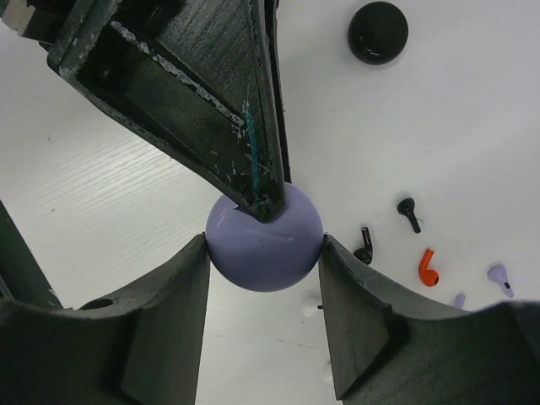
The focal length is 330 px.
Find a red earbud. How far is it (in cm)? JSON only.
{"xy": [428, 276], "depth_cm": 28.2}
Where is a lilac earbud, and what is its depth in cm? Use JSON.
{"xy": [498, 272], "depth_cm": 28.8}
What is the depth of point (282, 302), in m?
0.284
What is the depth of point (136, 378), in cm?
6.3
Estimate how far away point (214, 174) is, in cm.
11.6
